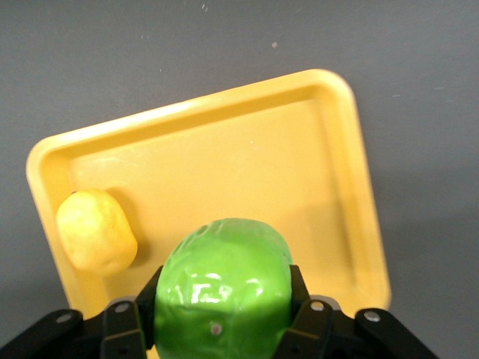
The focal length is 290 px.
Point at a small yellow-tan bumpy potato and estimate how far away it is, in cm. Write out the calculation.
Location: (99, 241)
Opposite edges: (77, 191), (112, 274)
Size in pixels = sqrt((112 - 77)^2 + (274 - 191)^2) = 90 px
Physical size ≈ 8.9 cm
Distance = focal length * physical size / size in pixels = 290 * 8.9 / 90 = 28.7 cm
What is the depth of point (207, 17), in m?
0.295
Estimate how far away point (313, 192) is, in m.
0.310
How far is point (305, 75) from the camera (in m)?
0.272
